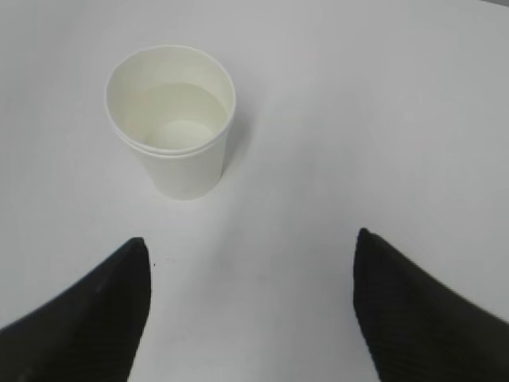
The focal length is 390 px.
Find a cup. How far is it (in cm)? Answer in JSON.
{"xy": [170, 99], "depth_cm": 27.6}
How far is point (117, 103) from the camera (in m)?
0.23
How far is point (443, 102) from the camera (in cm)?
34.5
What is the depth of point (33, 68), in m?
0.34
